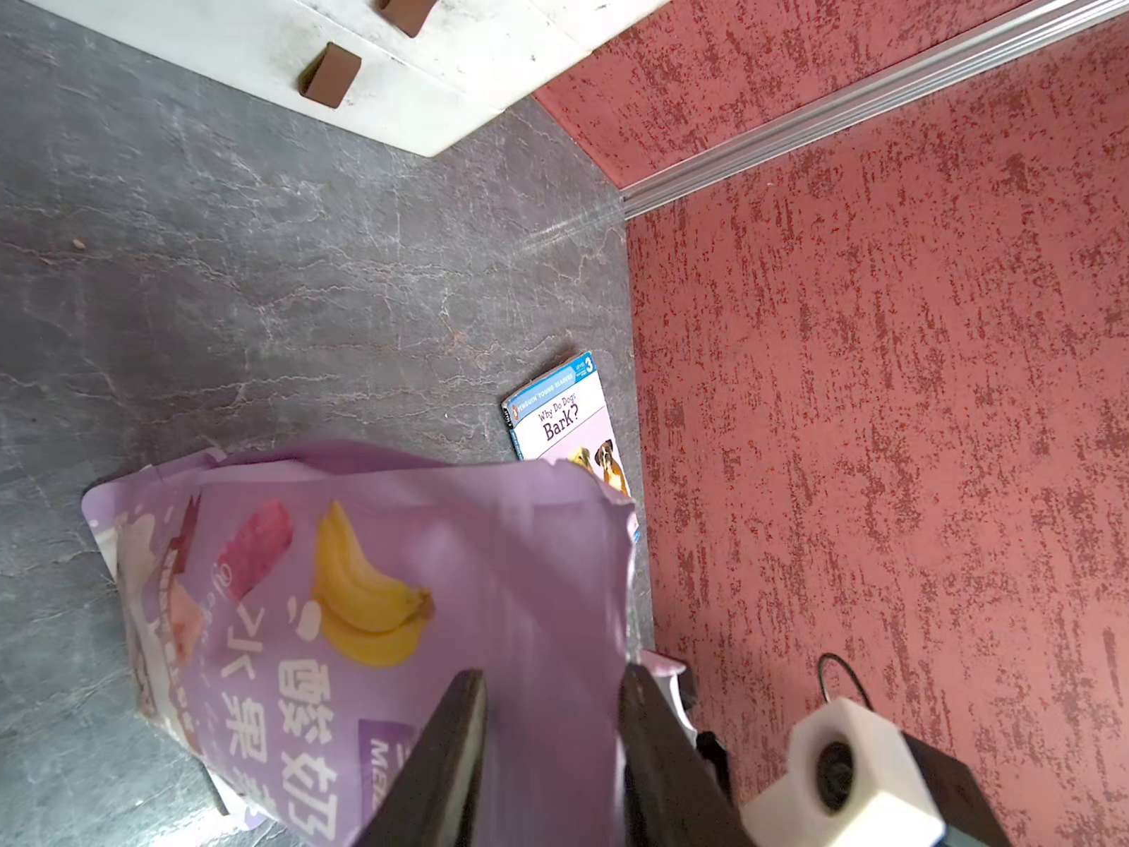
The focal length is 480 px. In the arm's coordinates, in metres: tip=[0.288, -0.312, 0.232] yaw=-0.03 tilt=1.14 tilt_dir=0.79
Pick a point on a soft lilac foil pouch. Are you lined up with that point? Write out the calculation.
Soft lilac foil pouch: at (338, 730)
Where the gripper would land if lowered vertically: (144, 615)
Offset right in the picture ≈ -0.016 m (measured parallel to the ground, though from here the point appears right of the landing spot)
Offset up in the picture ≈ -0.010 m
Picture right, in the arm's axes = (cos(yaw), sin(yaw)) = (cos(-0.03), sin(-0.03)) = (1.000, -0.030)
Picture up, in the arm's axes = (-sin(yaw), cos(yaw)) = (0.030, 1.000)
Move = offset right × picture right + offset up × picture up = -0.016 × (1.000, -0.030) + (-0.010) × (0.030, 1.000) = (-0.016, -0.010) m
New position = tip + move = (0.288, -0.312) + (-0.016, -0.010) = (0.272, -0.322) m
Distance to move = √((-0.016)² + (-0.010)²) = 0.019 m
Lined up (within 0.02 m)? 0.019 < 0.02, so yes
